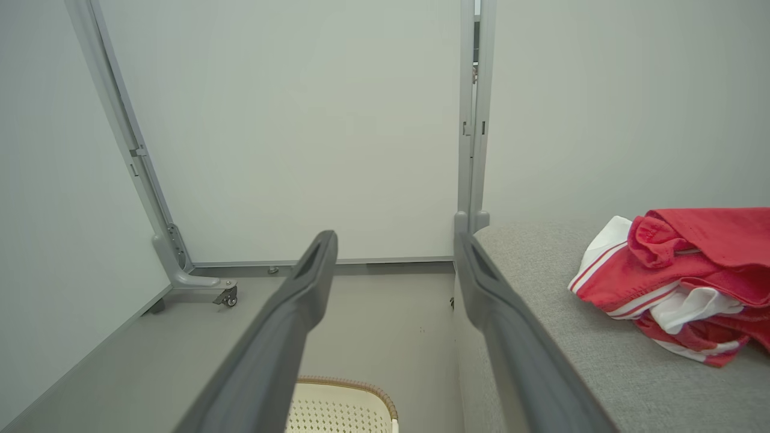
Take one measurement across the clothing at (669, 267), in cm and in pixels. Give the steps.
Physical span ≈ 14.3 cm
Edges: (669, 208), (669, 351)
Span in pixels = 351 − 208 = 143 px
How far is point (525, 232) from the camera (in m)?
0.51
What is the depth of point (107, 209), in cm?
73.6
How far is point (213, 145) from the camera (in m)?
0.88
